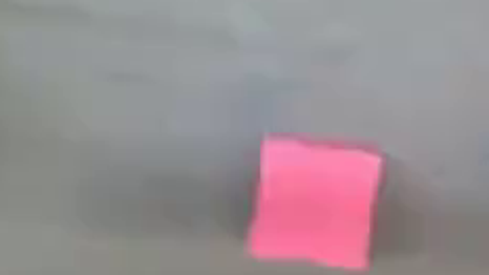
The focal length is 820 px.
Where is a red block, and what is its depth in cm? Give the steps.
Location: (317, 187)
Opposite edges: (306, 261), (324, 143)
Size in pixels = √((324 - 306)² + (261 - 143)²) = 119 px
Actual size ≈ 6.1 cm
Distance = focal length · actual size / size in pixels = 820 · 6.1 / 119 = 42.0 cm
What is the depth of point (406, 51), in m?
0.522
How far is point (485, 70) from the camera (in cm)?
52.5
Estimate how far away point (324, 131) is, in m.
0.527
